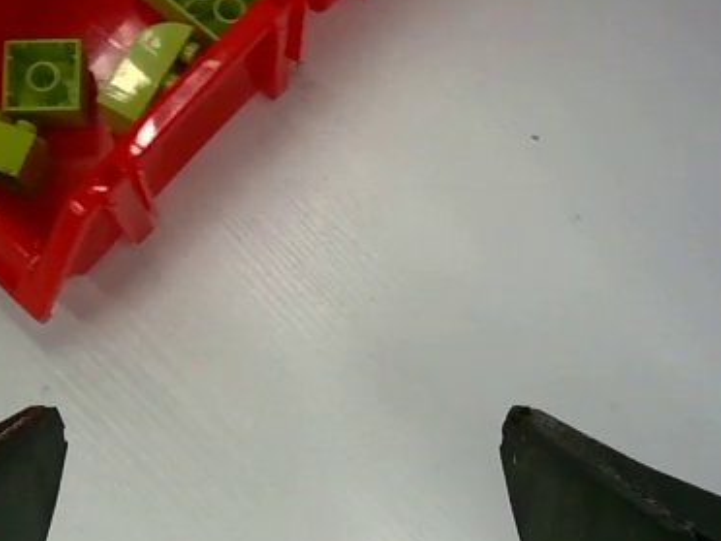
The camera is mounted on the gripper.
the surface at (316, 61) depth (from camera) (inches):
14.0
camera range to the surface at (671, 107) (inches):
14.7
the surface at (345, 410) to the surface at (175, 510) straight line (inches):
3.2
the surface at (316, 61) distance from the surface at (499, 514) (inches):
8.5
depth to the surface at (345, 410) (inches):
12.6
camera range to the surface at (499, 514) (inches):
12.6
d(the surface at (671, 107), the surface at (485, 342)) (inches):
5.7
